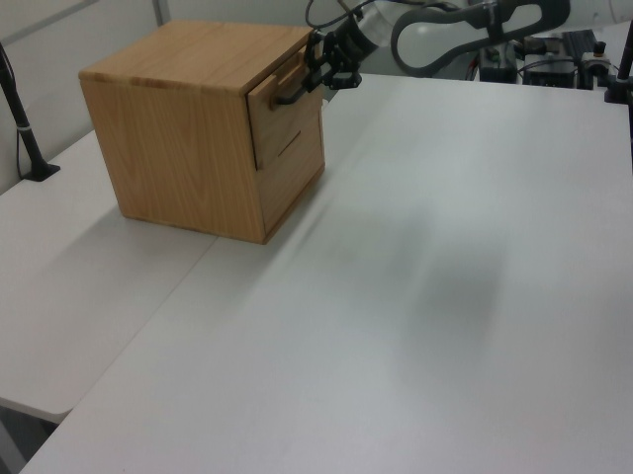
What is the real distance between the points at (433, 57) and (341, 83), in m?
0.27
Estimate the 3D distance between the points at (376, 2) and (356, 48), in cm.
9.0
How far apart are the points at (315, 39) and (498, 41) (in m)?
0.36
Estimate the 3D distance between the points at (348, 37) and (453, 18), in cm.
22.9
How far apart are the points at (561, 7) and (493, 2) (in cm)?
9.3
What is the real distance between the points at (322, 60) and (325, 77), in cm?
3.6
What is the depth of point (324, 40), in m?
1.10
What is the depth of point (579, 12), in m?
0.84
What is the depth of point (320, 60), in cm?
112.4
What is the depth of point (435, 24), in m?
0.89
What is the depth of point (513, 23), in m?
0.85
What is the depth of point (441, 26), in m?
0.89
